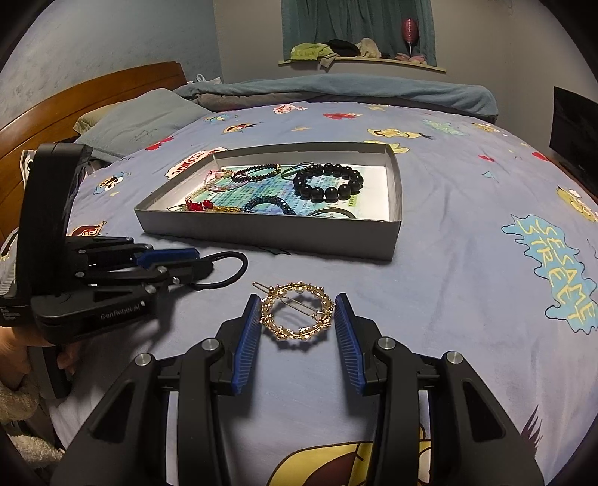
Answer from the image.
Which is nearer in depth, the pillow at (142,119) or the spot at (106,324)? The spot at (106,324).
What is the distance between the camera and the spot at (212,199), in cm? 28.5 cm.
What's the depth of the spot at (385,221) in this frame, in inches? 5.6 in.
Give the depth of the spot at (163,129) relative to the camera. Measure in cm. 77.4 cm.
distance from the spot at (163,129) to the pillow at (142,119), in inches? 6.0 in.
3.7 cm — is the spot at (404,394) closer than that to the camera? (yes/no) No.
